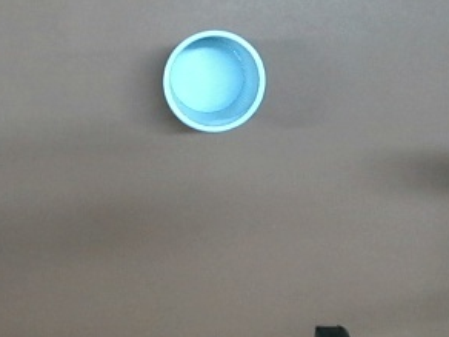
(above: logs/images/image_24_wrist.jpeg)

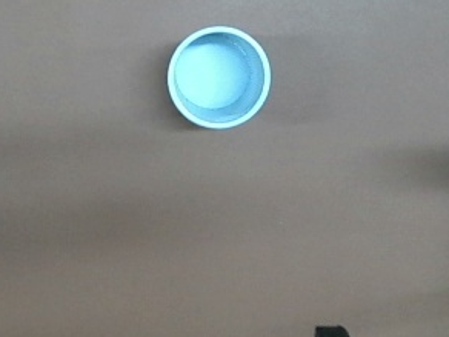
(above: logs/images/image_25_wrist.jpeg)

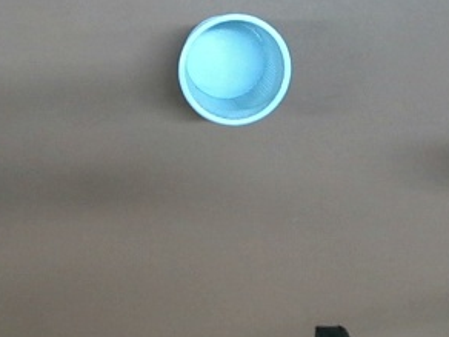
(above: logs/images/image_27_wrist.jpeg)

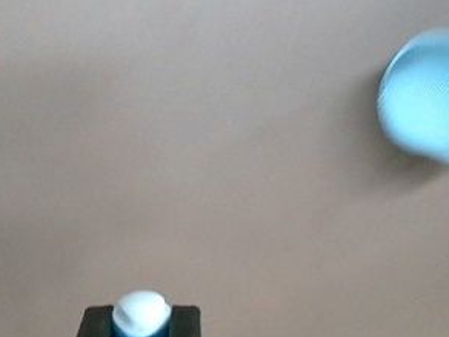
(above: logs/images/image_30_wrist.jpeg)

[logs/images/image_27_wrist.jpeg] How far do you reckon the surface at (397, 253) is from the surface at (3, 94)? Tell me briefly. Looks like 42.8 centimeters.
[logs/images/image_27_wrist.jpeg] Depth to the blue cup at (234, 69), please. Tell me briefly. Approximately 56.6 centimeters.
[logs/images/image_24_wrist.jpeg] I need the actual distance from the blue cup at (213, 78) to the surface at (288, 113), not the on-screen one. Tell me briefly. Approximately 8.8 centimeters.
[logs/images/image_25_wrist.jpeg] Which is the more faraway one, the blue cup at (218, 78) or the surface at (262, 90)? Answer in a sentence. The blue cup at (218, 78) is farther.
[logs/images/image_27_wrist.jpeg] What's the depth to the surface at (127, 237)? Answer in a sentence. That's 61.4 centimeters.
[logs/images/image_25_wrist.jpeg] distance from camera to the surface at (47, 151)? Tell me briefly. 62.3 centimeters.
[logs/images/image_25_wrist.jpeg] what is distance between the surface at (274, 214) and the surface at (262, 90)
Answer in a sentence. I'd say 17.0 centimeters.
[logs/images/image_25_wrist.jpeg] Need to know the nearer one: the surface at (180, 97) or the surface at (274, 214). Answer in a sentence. The surface at (180, 97) is closer.
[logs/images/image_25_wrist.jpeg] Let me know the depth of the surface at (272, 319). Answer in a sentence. The depth is 67.5 centimeters.
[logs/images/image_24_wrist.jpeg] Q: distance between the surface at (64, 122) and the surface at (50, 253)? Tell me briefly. ~14.5 centimeters
